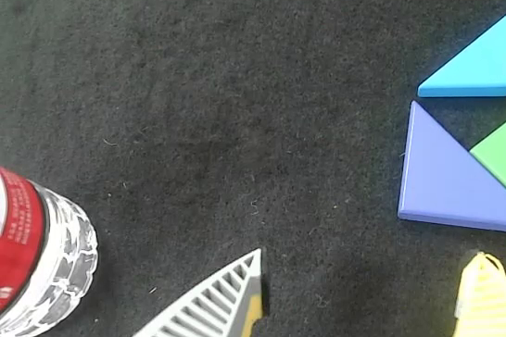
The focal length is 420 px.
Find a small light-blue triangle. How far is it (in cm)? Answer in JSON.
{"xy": [476, 64], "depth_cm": 16.2}
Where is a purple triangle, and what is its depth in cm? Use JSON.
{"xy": [448, 185], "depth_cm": 14.7}
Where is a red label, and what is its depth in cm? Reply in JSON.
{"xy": [17, 240], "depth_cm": 13.3}
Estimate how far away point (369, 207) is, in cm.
16.1
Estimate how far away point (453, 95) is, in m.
0.17
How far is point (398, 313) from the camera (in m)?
0.15
